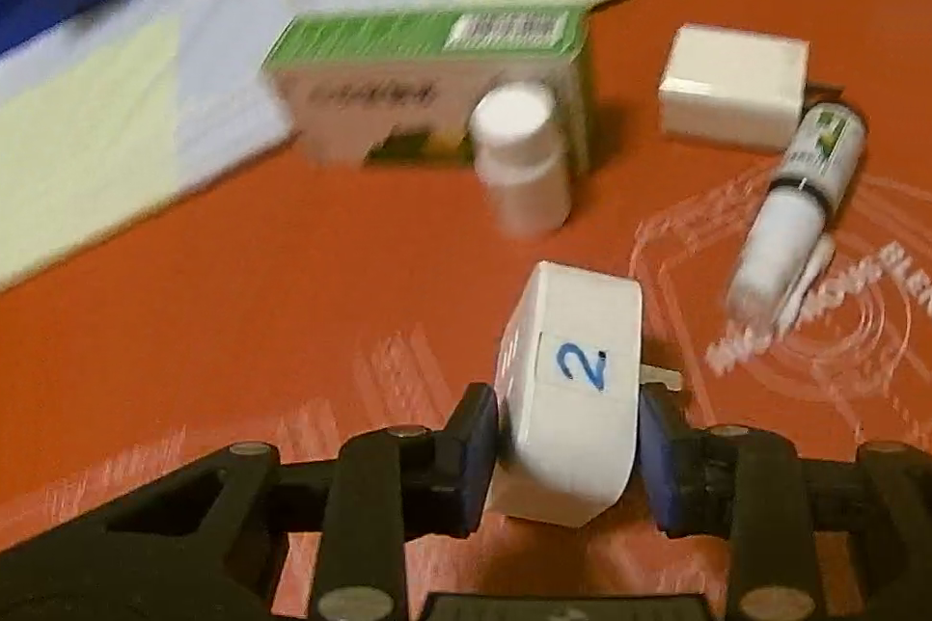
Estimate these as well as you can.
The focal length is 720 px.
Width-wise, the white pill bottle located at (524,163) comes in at 30 millimeters.
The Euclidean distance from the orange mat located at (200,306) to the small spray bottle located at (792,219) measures 211 millimeters.
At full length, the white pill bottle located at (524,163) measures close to 53 millimeters.
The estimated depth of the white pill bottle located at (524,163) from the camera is 223 millimeters.
